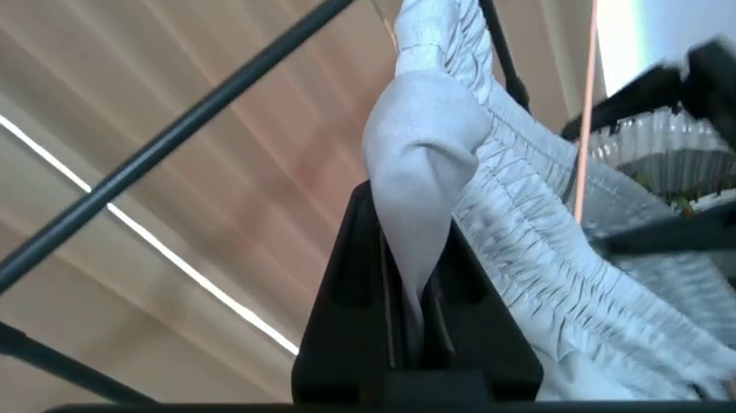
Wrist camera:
Estimate the distance between the camera and the spot at (272, 344).
A) 50 inches
B) 16 inches
C) 23 inches
D) 34 inches
-> D)
Estimate the distance between the camera and the spot at (25, 228).
A) 33 inches
B) 22 inches
-> B)
Estimate the distance between the camera and the spot at (228, 211).
A) 85 inches
B) 147 inches
C) 28 inches
D) 49 inches
-> C)
Estimate the distance between the camera and the spot at (248, 184).
A) 57 inches
B) 28 inches
-> B)
Estimate the distance between the camera and the spot at (78, 289).
A) 24 inches
B) 87 inches
C) 46 inches
-> A)
